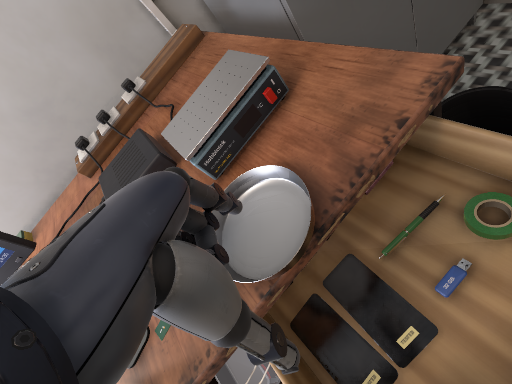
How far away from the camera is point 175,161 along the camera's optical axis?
56.1cm

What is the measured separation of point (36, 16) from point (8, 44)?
103 millimetres

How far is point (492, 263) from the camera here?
1.133 ft

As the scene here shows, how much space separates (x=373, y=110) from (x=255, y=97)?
0.174 m

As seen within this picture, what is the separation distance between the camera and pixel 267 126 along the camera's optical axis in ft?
1.459

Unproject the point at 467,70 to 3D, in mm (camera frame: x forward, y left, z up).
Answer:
(1075, -869, 499)

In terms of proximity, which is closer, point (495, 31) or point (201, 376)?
point (201, 376)

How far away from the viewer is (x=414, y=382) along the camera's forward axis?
33.7 cm

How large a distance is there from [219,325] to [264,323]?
0.119 feet

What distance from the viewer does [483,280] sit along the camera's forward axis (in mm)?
343

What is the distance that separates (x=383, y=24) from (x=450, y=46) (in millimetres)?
600

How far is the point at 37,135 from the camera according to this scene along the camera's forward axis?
80.4 cm

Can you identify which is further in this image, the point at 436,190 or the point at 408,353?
the point at 436,190

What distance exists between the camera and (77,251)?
7.7cm

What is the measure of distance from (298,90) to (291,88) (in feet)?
0.059

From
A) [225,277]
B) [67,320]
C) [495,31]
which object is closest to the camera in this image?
[67,320]

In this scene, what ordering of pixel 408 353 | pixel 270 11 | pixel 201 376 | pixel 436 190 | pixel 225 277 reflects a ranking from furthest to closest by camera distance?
pixel 270 11 > pixel 436 190 > pixel 408 353 > pixel 201 376 > pixel 225 277

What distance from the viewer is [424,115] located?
31.7cm

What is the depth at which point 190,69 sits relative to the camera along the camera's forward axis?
73.3 centimetres

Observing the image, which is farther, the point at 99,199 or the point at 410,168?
the point at 99,199

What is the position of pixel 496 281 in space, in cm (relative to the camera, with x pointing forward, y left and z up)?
(33.6, -30.8, -11.5)

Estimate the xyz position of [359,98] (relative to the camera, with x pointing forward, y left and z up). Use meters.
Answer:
(0.363, -0.144, 0.130)

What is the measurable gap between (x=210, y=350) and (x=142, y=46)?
0.905 m
